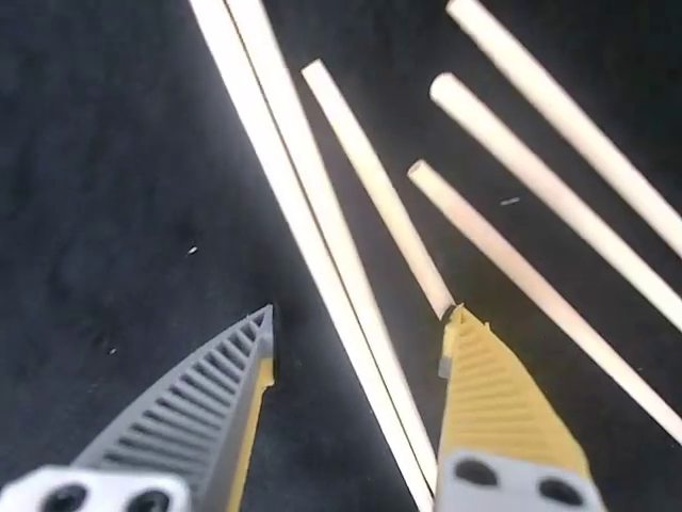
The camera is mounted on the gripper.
distance camera to pixel (638, 444) ... 15 centimeters.
pixel (401, 363) distance to camera ... 14 centimeters.
depth excess of pixel (337, 194) over pixel (182, 468) ... 3 centimeters.
